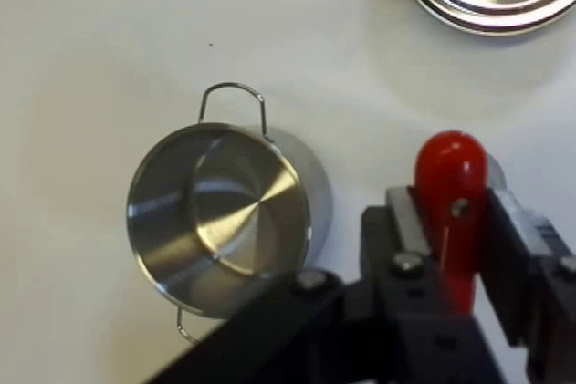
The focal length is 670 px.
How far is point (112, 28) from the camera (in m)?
0.417
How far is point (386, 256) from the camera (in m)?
0.141
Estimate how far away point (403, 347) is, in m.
0.101
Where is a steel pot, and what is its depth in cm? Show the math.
Pixel: (228, 212)
Endpoints: (136, 256), (305, 145)
Apparent size = sqrt((305 - 136)**2 + (256 - 145)**2) = 202 px
Real size ~ 10.8 cm
Depth = focal length * real size / apparent size = 670 * 10.8 / 202 = 35.8 cm
